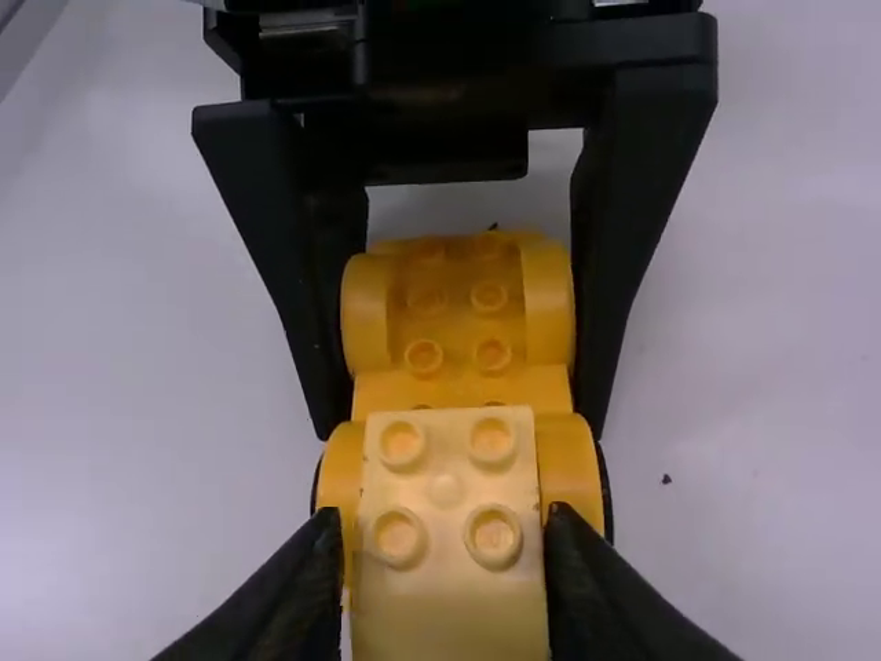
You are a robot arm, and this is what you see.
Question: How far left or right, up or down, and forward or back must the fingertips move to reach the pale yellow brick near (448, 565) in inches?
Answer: right 0.0 inches / down 0.0 inches / back 0.2 inches

